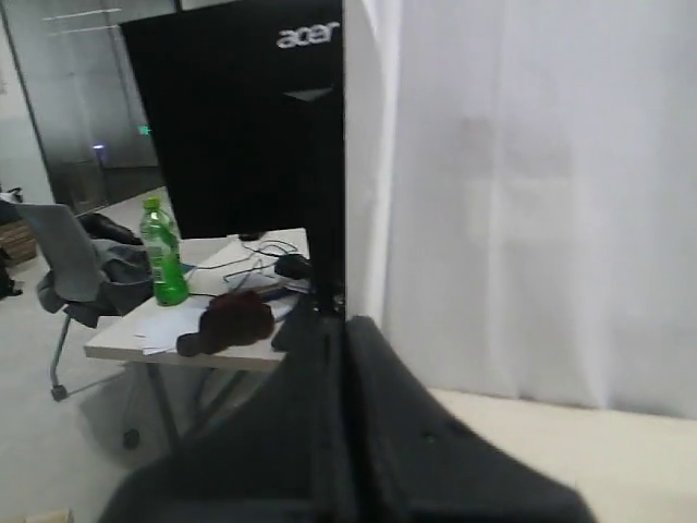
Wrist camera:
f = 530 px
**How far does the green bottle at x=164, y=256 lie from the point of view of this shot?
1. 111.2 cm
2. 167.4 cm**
1

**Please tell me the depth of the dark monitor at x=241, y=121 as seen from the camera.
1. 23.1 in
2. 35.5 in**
2

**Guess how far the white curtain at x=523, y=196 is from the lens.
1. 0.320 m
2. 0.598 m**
2

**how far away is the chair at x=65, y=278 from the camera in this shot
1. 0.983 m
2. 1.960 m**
2

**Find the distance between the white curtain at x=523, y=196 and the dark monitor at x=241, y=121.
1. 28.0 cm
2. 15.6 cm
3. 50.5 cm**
3

